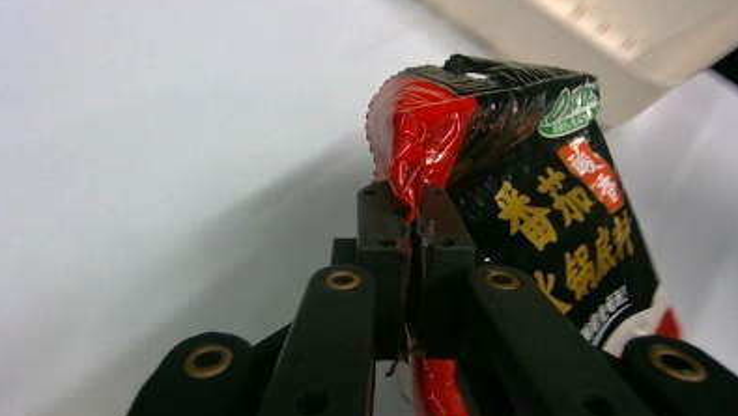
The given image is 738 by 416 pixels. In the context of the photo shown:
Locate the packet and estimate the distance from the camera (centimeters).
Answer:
(542, 194), 13.4 centimeters

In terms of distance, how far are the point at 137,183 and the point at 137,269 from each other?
4.3 centimetres

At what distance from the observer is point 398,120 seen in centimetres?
9.9

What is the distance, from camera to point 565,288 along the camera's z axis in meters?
0.118

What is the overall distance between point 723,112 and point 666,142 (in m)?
0.093

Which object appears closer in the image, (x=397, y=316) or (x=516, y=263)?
(x=397, y=316)

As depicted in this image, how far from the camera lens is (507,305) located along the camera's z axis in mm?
67

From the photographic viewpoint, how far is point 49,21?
0.723ft

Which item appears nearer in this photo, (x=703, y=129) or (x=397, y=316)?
(x=397, y=316)

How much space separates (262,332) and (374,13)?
0.239m

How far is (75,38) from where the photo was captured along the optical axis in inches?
8.62

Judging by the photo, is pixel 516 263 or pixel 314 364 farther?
pixel 516 263

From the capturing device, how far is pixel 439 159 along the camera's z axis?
104 mm

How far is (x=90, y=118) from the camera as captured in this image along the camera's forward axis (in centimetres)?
19.7

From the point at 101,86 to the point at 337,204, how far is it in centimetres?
13.8

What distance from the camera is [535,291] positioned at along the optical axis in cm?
7.0

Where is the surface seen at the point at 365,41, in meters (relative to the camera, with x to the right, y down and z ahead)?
(-0.003, -0.115, 0.278)

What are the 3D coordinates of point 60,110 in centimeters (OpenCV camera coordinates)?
(-15.2, -4.8, 19.5)
